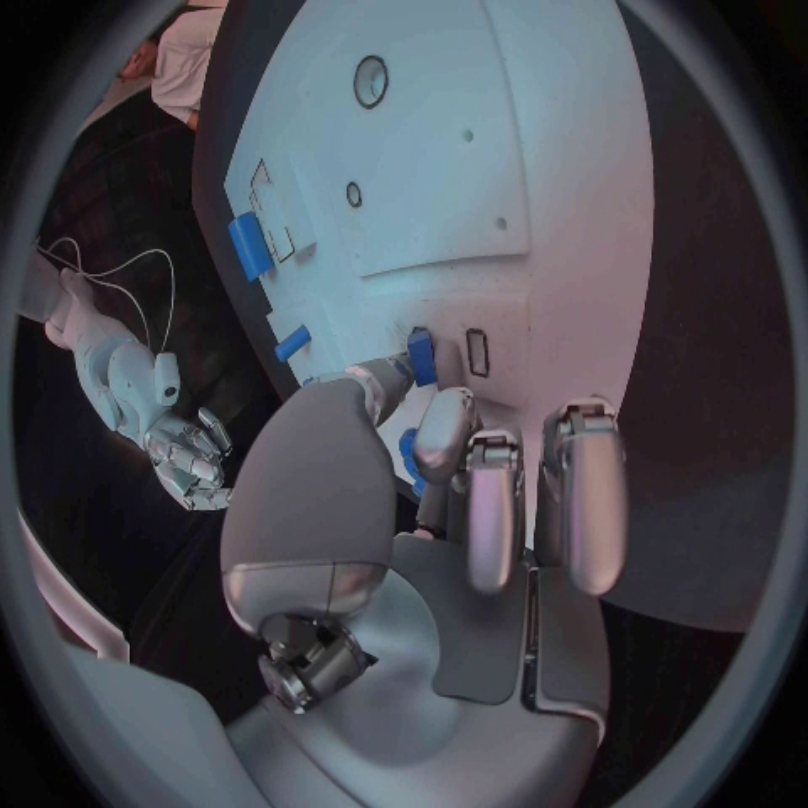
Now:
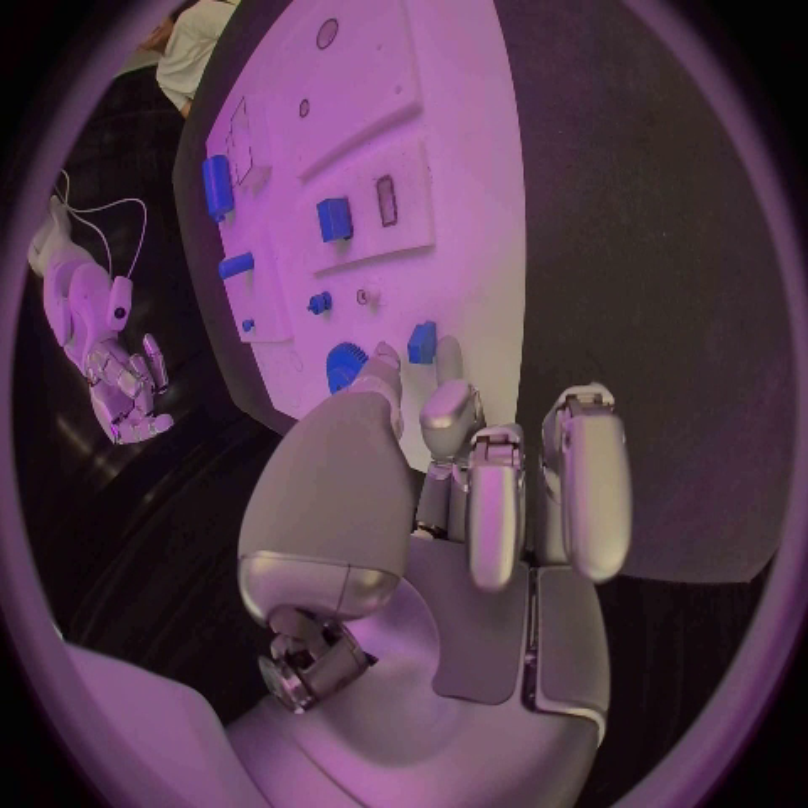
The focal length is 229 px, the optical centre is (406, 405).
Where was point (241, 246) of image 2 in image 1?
[292, 316]
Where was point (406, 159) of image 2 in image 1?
[505, 319]
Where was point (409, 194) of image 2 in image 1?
[506, 358]
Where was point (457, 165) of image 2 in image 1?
[562, 338]
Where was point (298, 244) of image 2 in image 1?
[363, 337]
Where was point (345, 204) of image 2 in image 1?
[427, 339]
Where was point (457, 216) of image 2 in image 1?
[552, 386]
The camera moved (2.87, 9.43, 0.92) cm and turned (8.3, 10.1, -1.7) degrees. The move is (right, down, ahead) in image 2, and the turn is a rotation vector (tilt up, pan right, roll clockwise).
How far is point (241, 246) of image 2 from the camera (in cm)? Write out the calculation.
Match in image 1: (292, 316)
Lens distortion: too large to triangulate
Depth ≈ 19.7 cm
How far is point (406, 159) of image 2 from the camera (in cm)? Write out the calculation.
Match in image 1: (505, 319)
Lens distortion: too large to triangulate
Depth ≈ 9.9 cm
